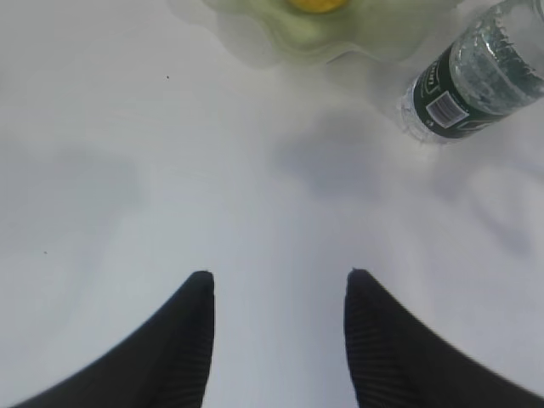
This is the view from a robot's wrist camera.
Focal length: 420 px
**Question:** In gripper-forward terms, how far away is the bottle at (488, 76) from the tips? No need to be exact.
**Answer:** I'd say 14 cm.

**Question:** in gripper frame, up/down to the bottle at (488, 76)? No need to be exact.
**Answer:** Should be 5 cm up.

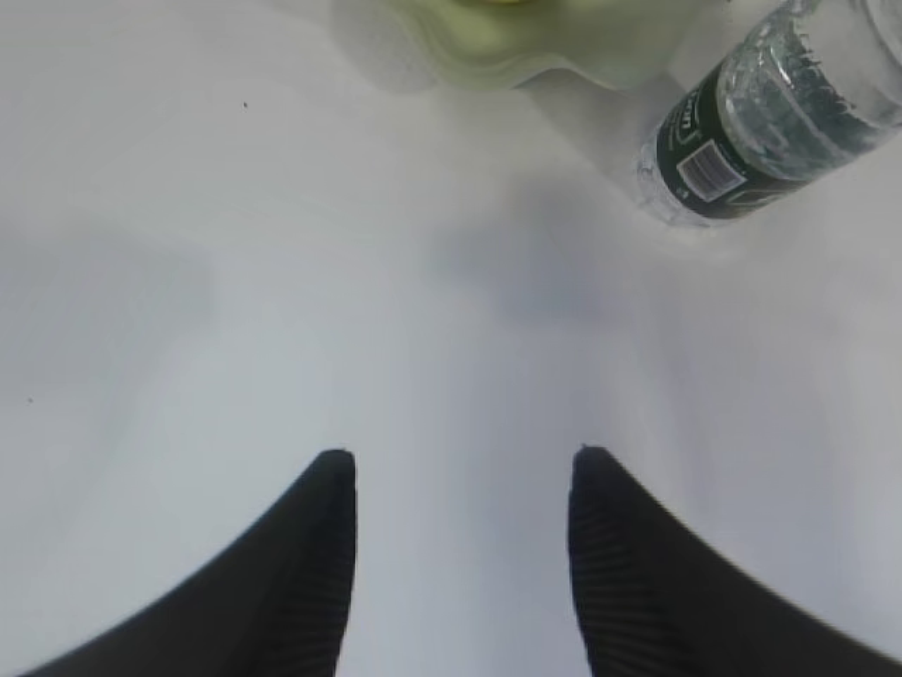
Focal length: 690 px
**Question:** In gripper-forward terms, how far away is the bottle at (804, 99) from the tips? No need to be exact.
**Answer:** I'd say 14 cm.

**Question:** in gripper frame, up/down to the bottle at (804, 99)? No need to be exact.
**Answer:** Should be 6 cm up.

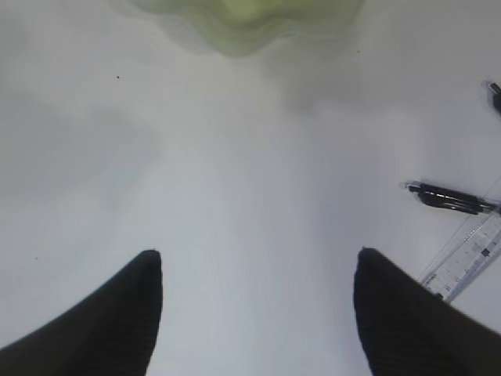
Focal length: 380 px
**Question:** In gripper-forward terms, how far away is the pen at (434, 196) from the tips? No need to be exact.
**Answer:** I'd say 18 cm.

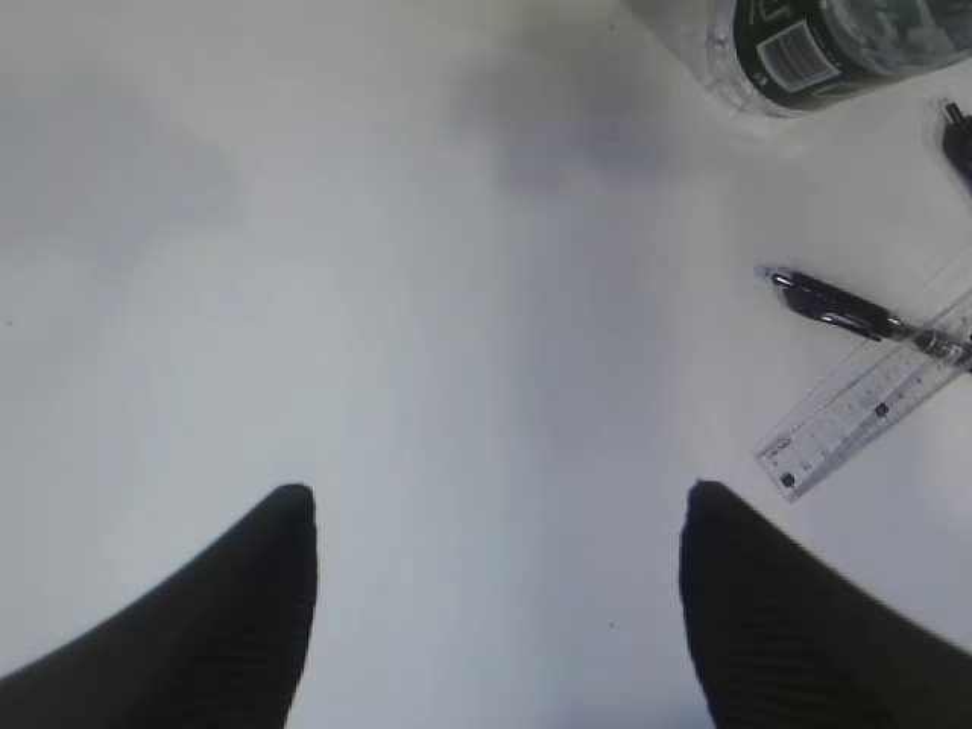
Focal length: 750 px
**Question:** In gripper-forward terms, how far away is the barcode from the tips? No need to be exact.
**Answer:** I'd say 17 cm.

